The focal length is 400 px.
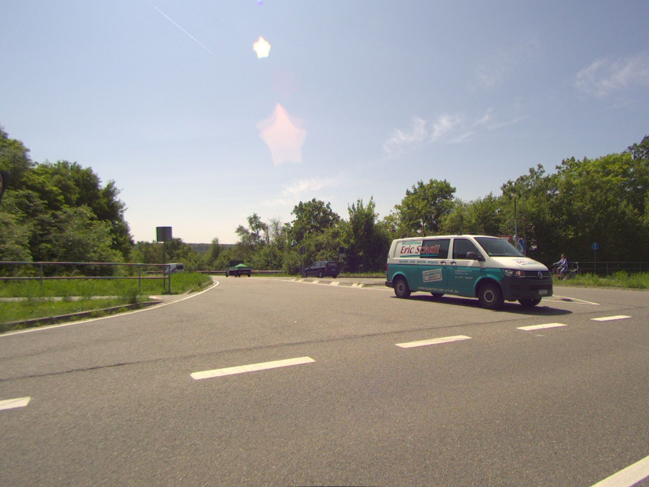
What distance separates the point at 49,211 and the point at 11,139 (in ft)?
20.1

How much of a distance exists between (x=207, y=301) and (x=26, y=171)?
91.7 feet

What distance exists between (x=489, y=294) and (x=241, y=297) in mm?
7126

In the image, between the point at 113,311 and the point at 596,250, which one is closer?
the point at 113,311

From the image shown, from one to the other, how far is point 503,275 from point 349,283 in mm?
10681

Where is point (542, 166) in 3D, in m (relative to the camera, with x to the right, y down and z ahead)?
(22.46, -7.59, 40.54)

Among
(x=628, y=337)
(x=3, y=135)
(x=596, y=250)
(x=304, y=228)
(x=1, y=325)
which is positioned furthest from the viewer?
(x=304, y=228)

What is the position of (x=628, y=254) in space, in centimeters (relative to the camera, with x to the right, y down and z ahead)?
(2639, 91, 3395)

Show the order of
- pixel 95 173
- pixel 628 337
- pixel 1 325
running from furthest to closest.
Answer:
pixel 95 173 → pixel 1 325 → pixel 628 337

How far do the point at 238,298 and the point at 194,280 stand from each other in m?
7.34

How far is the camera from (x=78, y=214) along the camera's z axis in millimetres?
30644

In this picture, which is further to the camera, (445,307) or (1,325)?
(445,307)

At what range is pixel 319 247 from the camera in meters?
43.5

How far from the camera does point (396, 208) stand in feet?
154

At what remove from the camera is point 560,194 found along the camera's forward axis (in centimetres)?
3531

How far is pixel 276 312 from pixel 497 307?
5.37 m

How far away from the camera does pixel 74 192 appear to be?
3689 cm

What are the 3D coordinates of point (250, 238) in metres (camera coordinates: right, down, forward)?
(-12.40, -0.81, 68.00)

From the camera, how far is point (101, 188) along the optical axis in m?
41.0

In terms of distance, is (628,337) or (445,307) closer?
(628,337)

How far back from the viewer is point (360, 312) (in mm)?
8848

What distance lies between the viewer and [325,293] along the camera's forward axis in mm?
13746

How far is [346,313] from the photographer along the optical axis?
8783 millimetres
